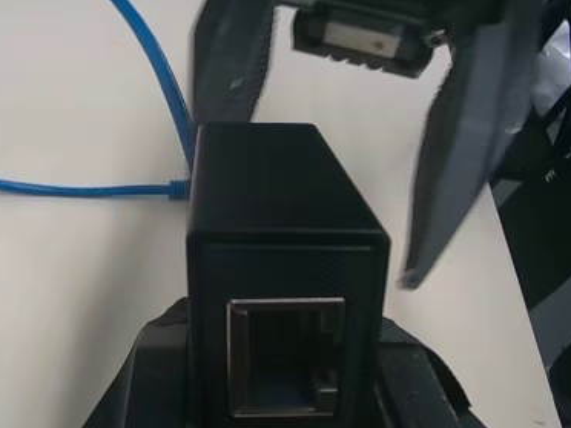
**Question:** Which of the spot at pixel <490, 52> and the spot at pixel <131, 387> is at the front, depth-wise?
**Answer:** spot at pixel <131, 387>

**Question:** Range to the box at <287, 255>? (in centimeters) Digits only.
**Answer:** 6.4

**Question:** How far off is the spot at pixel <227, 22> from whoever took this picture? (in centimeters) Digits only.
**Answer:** 14.6

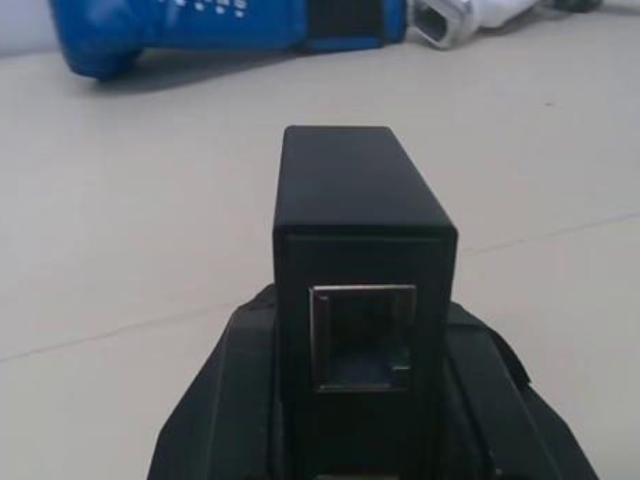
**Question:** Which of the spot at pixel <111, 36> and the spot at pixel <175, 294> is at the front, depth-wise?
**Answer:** spot at pixel <175, 294>

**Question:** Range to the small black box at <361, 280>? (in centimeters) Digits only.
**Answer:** 6.3

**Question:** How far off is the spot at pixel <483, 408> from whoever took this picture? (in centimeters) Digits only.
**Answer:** 6.3

